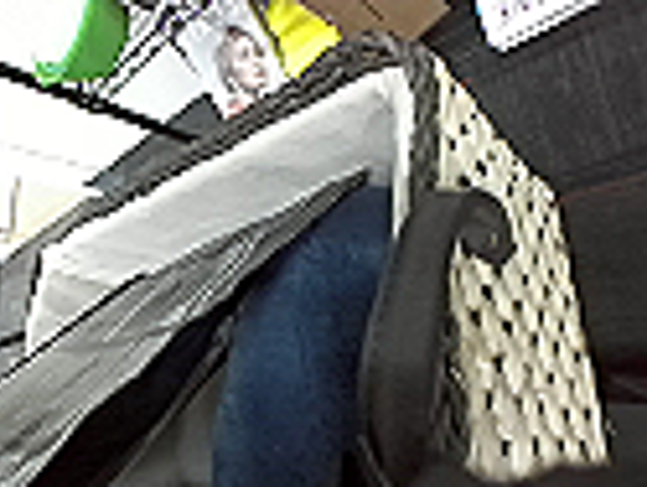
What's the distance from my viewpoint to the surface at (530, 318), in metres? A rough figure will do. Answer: 0.23
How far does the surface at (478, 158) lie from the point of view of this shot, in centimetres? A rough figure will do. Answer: 23
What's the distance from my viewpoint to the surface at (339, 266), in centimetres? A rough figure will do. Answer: 25
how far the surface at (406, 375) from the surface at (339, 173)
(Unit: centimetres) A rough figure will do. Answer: 17
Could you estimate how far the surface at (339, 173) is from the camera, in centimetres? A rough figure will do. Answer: 27
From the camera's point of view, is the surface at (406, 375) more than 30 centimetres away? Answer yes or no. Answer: No
